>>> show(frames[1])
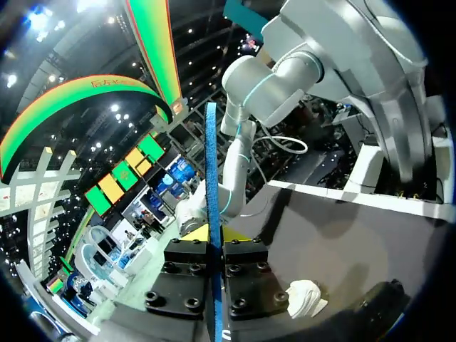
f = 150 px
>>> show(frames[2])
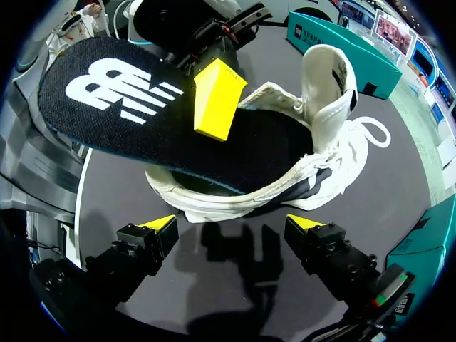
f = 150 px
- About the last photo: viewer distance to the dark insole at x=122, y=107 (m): 0.05
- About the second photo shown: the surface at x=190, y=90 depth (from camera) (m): 0.07
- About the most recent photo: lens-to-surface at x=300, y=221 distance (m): 0.09
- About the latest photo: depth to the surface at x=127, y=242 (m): 0.06
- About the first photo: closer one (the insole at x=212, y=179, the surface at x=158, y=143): insole at x=212, y=179
